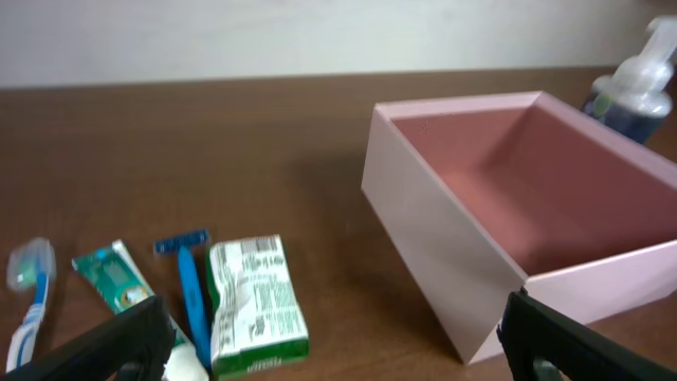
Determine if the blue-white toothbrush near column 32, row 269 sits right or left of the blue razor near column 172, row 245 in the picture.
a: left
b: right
a: left

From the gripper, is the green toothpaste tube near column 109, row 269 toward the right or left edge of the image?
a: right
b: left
b: left

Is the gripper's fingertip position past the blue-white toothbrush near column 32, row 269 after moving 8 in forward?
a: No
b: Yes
b: Yes

